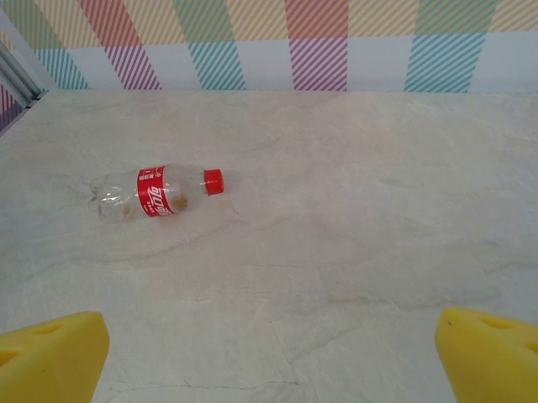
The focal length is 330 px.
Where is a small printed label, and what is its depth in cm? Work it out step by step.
Pixel: (150, 182)
Opposite edges: (148, 168), (158, 216)
Span in the image = √((158 - 148)² + (216 - 168)²) = 49 px
Physical span ≈ 5.7 cm
Depth = focal length · physical span / span in the image = 330 · 5.7 / 49 = 38.4 cm
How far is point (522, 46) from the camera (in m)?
0.42
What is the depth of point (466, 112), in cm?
44.7
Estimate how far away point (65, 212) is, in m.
0.46
